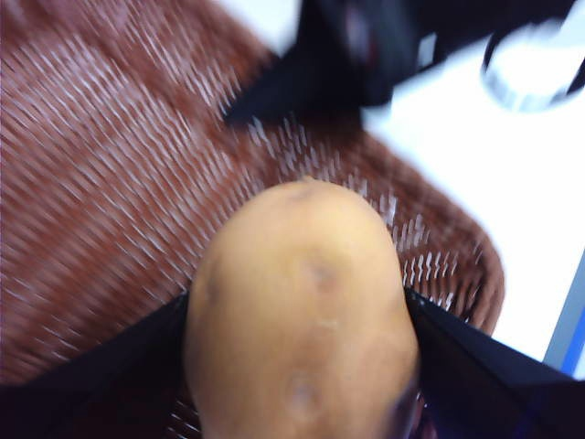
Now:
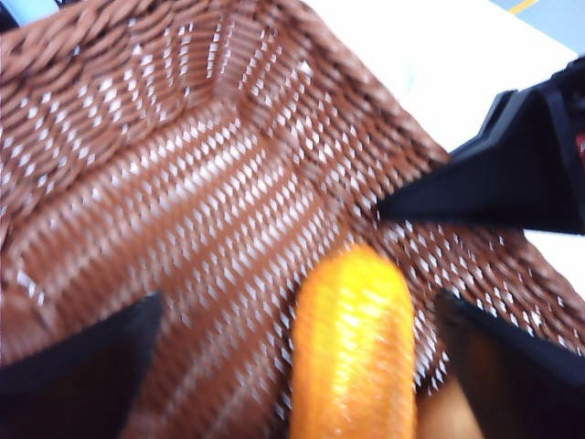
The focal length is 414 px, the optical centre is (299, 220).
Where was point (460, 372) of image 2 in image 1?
on the gripper
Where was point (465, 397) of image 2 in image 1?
on the gripper
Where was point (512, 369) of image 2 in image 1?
on the gripper
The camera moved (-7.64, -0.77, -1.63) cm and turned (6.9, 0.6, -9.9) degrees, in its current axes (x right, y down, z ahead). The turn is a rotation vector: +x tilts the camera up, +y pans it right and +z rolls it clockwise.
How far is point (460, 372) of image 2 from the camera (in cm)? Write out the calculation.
Same point in image 1: it moves with the camera, so can't triangulate
Depth by eye: about 9.3 cm
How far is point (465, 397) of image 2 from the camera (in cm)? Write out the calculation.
Same point in image 1: it moves with the camera, so can't triangulate
Depth by eye: about 9.1 cm
